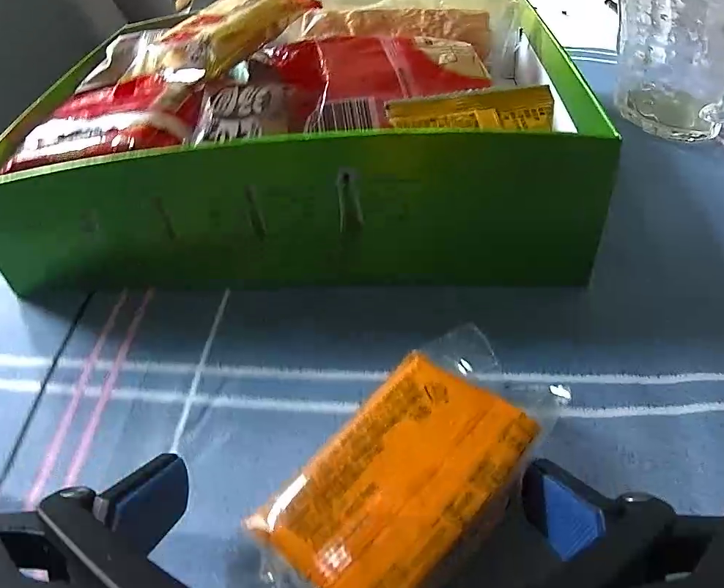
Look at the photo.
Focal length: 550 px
Q: How far into the scene is the spot at (679, 548), counting from the camera in inches?
A: From where the picture was taken, the spot at (679, 548) is about 2.9 inches away.
Q: please estimate depth for the green box at (305, 211)
Answer in inches.
A: The camera depth at the green box at (305, 211) is 7.5 inches.
Q: How far does the camera sit from the orange snack pack at (401, 490) in inches?
A: From where the picture was taken, the orange snack pack at (401, 490) is about 4.3 inches away.
Q: Is the camera closer to the bench at (678, 401) than to the spot at (357, 529)?
A: nope
Q: Can you tell how far the spot at (132, 578) is from the camera in inches?
A: In camera coordinates, the spot at (132, 578) has a depth of 2.4 inches.
Q: Can you tell how far the spot at (102, 209) is from the camera in inches?
A: The spot at (102, 209) lies at roughly 7.7 inches from the camera.
